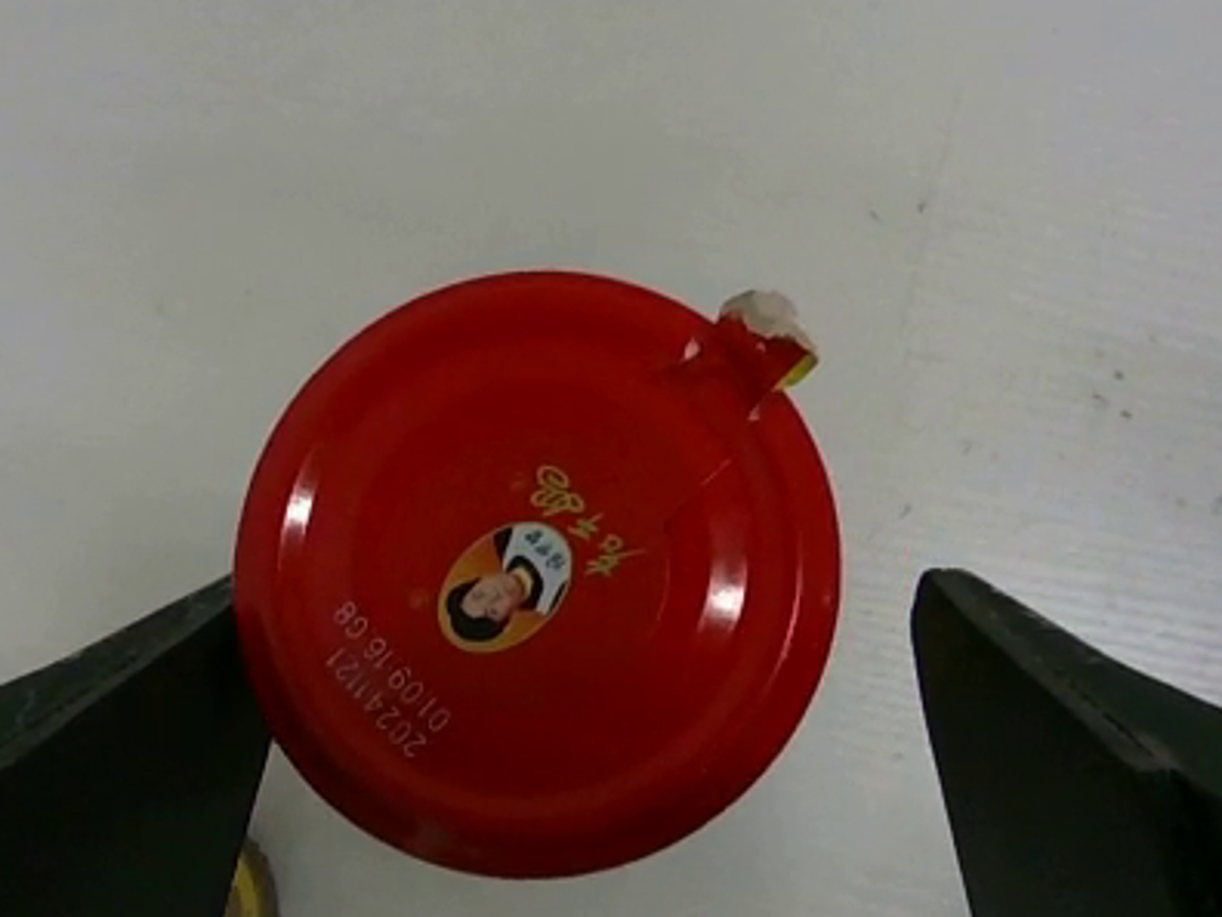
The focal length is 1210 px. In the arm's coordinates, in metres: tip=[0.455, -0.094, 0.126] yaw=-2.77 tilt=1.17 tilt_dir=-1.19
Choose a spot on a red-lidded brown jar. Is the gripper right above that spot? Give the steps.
Red-lidded brown jar: at (544, 569)
Going straight down, the gripper lands at: (596, 599)
Offset right in the picture ≈ -0.005 m
Offset up in the picture ≈ -0.001 m
Picture right, in the arm's axes = (cos(yaw), sin(yaw)) = (cos(-2.77), sin(-2.77)) = (-0.932, -0.363)
Picture up, in the arm's axes = (-sin(yaw), cos(yaw)) = (0.363, -0.932)
Move = offset right · picture right + offset up · picture up = -0.005 · (-0.932, -0.363) + (-0.001) · (0.363, -0.932) = (0.004, 0.003) m
Goal = tip + move = (0.455, -0.094) + (0.004, 0.003) = (0.459, -0.091) m
Length of the move = √(0.004² + 0.003²) = 0.005 m
Lined up (within 0.02 m)? 0.005 < 0.02, so yes
